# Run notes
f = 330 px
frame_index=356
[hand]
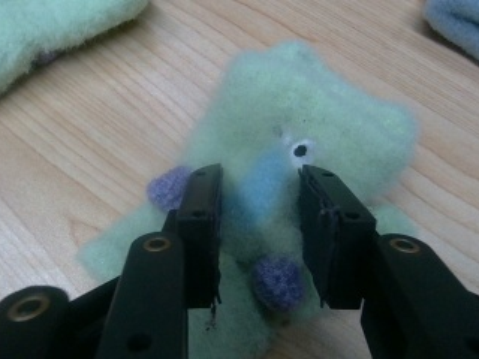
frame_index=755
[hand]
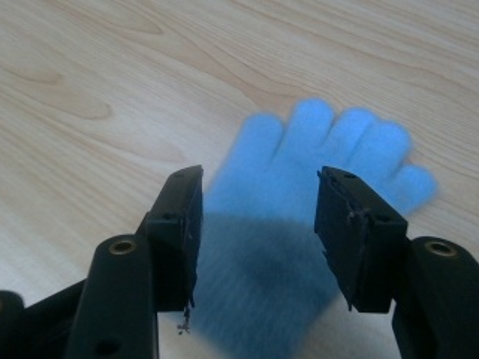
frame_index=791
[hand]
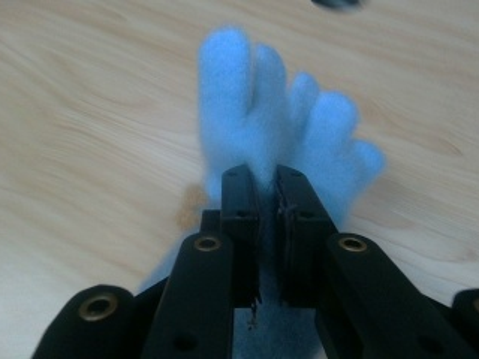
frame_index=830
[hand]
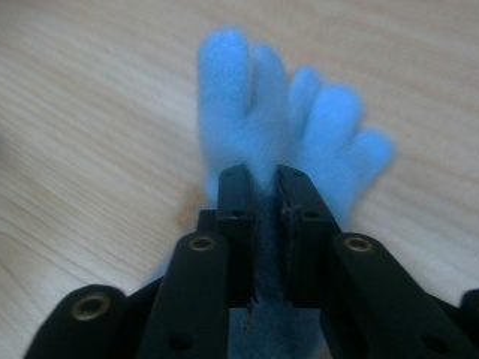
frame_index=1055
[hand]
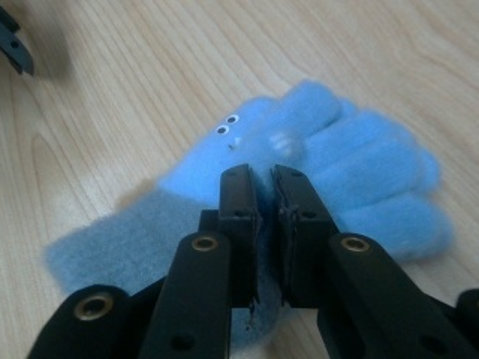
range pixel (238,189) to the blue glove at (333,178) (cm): 3.1
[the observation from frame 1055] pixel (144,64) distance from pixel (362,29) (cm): 11.2
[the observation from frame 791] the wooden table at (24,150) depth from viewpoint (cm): 20.7
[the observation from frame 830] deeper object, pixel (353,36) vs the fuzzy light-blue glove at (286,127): pixel (353,36)
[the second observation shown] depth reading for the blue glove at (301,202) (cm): 13.6
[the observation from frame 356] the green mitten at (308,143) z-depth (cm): 9.7
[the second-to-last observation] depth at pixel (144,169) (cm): 14.1
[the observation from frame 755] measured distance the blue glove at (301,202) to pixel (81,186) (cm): 10.4
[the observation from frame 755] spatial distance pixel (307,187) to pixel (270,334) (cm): 6.1
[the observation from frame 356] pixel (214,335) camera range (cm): 8.0
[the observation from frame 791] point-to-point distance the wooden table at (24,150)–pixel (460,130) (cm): 27.3
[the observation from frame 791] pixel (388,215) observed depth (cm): 17.8
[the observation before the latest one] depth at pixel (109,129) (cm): 14.9
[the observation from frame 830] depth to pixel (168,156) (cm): 14.3
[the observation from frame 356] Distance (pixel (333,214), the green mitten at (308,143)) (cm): 3.2
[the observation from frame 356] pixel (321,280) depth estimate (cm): 7.4
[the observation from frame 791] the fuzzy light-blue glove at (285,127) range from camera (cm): 12.6
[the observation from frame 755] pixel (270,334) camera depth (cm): 12.3
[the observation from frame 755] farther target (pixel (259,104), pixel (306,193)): pixel (259,104)
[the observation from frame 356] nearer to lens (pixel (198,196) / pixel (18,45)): pixel (198,196)
